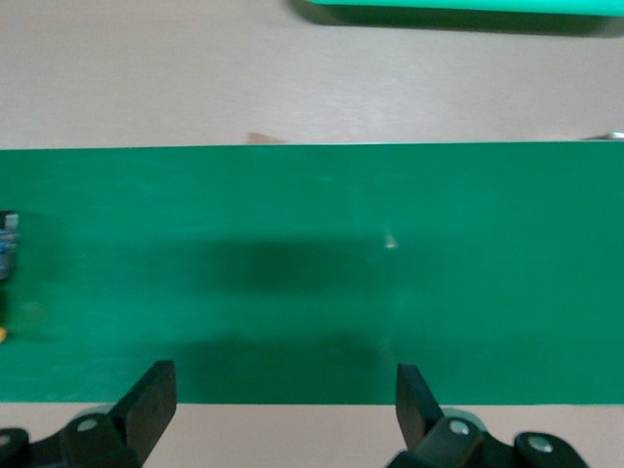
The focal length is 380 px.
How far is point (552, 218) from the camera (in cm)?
20.1
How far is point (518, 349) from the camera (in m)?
0.211
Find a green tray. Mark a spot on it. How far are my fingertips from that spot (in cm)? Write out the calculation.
Where the fingertips would meet: at (289, 372), depth: about 16.4 cm
Green tray: at (291, 272), depth: about 20.9 cm
Forward = object depth - fingertip depth = 20.9 - 16.4 = 4.5 cm
Right of the fingertips: about -0.2 cm
Down from the fingertips: about -3.9 cm
Distance = sqrt(forward^2 + right^2 + down^2) = sqrt(4.5^2 + (-0.2)^2 + (-3.9)^2) = 6.0 cm
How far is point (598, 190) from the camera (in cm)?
19.9
